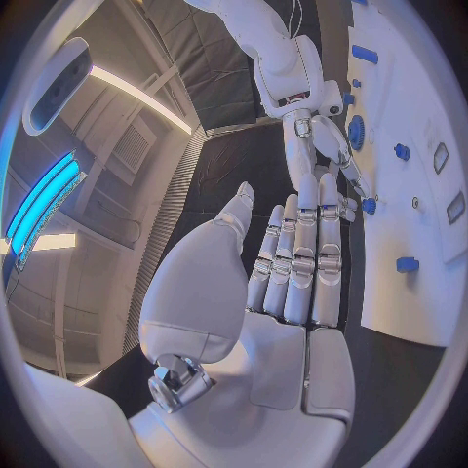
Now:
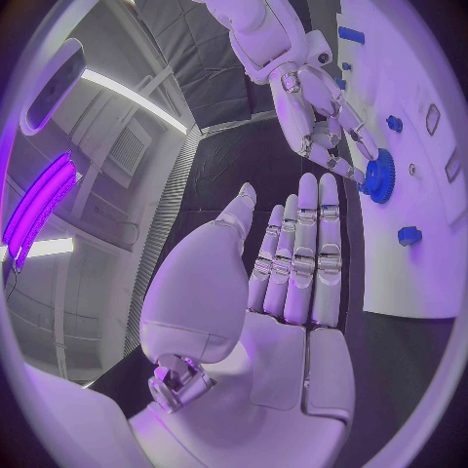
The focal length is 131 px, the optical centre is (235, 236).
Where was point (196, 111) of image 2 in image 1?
[201, 112]
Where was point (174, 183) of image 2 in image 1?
[177, 183]
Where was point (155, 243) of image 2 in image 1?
[157, 242]
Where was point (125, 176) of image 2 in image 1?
[129, 174]
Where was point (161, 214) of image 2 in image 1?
[164, 214]
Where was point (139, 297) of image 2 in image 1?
[140, 295]
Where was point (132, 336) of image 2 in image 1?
[131, 334]
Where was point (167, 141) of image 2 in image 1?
[171, 141]
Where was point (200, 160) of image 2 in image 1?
[204, 161]
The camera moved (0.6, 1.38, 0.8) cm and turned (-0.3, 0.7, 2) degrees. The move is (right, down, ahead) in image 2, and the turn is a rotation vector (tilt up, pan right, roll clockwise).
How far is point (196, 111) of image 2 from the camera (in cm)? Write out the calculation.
Match in image 1: (201, 112)
Lens distortion: too large to triangulate
Estimated depth: about 109.8 cm
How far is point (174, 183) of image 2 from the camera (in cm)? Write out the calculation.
Match in image 1: (177, 183)
Lens distortion: too large to triangulate
Estimated depth: about 144.8 cm
